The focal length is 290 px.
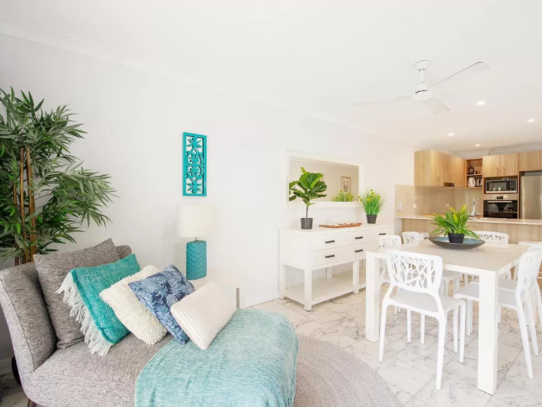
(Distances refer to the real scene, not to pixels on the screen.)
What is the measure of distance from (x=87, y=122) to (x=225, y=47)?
1263mm

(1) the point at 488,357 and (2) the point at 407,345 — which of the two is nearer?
(1) the point at 488,357

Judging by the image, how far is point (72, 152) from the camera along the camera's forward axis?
2281 millimetres

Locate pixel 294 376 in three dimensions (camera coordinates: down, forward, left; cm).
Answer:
(93, 154, -13)

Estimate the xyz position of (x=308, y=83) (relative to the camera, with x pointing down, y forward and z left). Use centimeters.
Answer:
(-126, 304, -40)

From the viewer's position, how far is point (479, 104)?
3562mm

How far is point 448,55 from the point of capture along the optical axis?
238 centimetres

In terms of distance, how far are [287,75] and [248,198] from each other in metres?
1.36

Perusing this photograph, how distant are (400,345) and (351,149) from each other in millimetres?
2981

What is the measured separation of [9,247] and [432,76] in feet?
12.2

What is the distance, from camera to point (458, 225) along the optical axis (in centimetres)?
264

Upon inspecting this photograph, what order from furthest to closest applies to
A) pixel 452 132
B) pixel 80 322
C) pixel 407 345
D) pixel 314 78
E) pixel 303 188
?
pixel 452 132 → pixel 303 188 → pixel 314 78 → pixel 407 345 → pixel 80 322

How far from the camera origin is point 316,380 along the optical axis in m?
1.98

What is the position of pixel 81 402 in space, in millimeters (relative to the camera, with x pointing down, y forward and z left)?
(956, 1409, 907)

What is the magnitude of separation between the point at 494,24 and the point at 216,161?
2509 mm

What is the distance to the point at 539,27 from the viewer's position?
196 cm

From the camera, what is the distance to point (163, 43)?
7.55 ft

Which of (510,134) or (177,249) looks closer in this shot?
(177,249)

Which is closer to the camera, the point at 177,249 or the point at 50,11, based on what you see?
the point at 50,11

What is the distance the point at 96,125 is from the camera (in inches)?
94.0

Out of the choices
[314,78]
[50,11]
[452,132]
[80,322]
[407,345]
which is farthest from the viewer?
[452,132]

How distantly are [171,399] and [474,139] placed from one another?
6500 mm

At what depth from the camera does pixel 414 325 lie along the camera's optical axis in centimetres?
286
